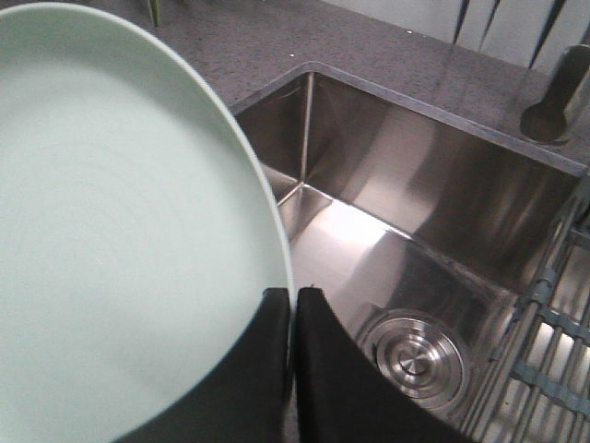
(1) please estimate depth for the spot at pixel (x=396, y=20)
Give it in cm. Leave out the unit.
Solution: 69.6
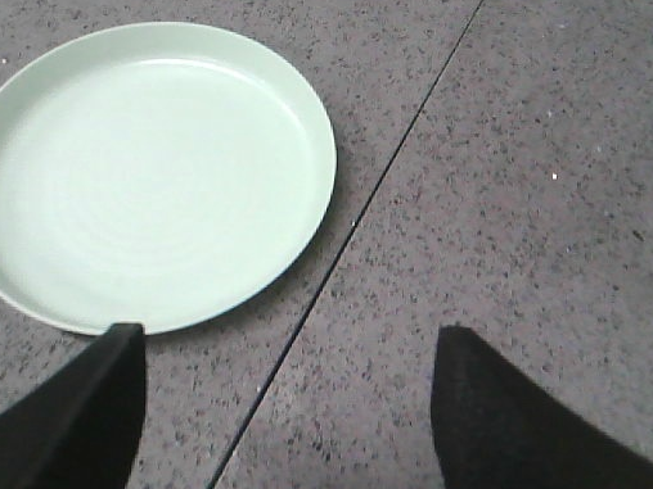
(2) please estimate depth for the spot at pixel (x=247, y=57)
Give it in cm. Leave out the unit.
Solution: 34.8
